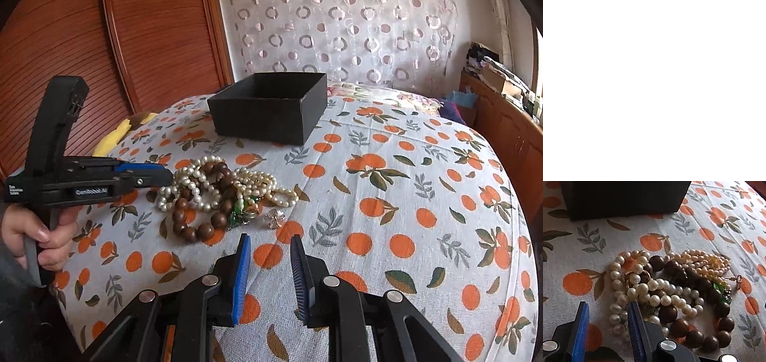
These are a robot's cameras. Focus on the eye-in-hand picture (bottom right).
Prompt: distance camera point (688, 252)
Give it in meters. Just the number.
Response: 0.194

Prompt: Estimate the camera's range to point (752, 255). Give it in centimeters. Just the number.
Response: 24.3

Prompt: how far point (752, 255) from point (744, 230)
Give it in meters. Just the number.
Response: 0.052

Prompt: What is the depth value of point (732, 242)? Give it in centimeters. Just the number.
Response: 24.2

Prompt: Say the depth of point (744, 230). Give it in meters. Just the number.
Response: 0.276

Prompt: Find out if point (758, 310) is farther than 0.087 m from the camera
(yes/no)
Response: yes

